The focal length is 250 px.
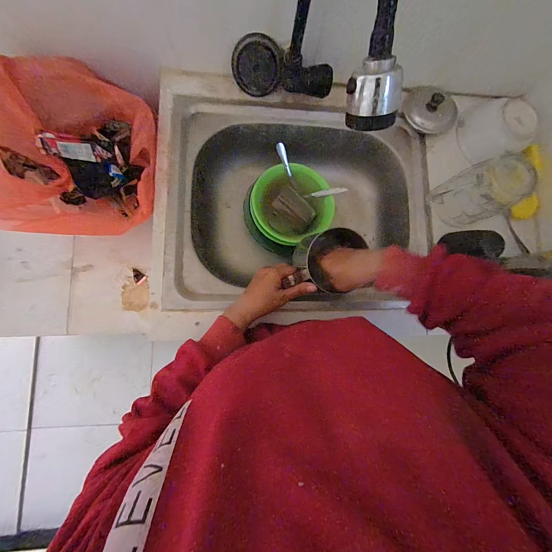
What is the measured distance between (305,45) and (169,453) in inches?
24.01

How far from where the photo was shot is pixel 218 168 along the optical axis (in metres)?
0.520

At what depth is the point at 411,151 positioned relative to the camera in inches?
19.97

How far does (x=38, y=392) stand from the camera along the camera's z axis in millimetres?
1109

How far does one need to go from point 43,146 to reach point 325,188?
1.588 feet

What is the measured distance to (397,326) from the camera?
491mm

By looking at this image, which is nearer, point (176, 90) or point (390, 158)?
point (176, 90)

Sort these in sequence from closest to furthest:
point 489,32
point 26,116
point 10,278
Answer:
point 26,116
point 489,32
point 10,278

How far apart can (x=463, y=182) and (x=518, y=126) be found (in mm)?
198

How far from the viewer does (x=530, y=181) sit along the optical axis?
0.395 metres

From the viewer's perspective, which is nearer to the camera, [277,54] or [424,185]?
[277,54]

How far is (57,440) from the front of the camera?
1.112 m

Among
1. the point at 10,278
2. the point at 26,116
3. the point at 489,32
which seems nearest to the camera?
the point at 26,116

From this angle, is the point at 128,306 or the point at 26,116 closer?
the point at 26,116

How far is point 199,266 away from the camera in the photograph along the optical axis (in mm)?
449

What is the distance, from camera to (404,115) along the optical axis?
50.6 cm

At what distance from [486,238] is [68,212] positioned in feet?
2.362

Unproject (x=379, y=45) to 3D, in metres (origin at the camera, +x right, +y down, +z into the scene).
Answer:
(0.087, -0.193, 0.210)

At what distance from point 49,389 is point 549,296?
63.74 inches

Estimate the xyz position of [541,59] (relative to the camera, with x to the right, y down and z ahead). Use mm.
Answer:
(448, -367, 423)

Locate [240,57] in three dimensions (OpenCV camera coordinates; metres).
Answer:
(-0.061, -0.378, 0.433)

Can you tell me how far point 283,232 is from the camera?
1.672ft

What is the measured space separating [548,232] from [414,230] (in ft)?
0.888
